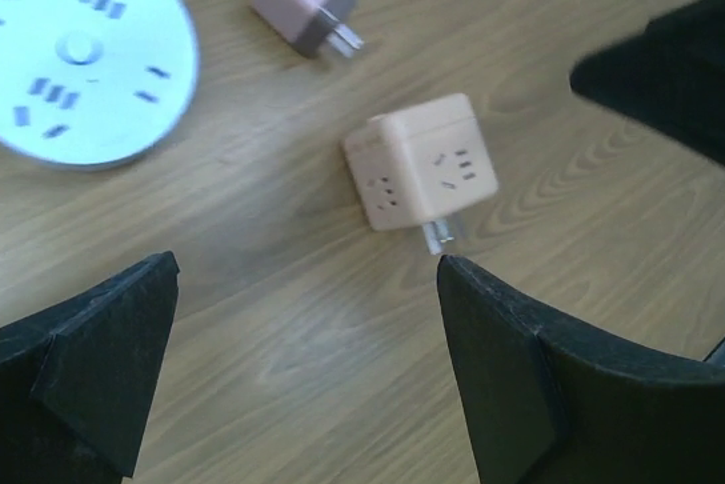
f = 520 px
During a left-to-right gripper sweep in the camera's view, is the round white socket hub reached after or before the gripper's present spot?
before

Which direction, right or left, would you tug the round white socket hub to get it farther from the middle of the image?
left

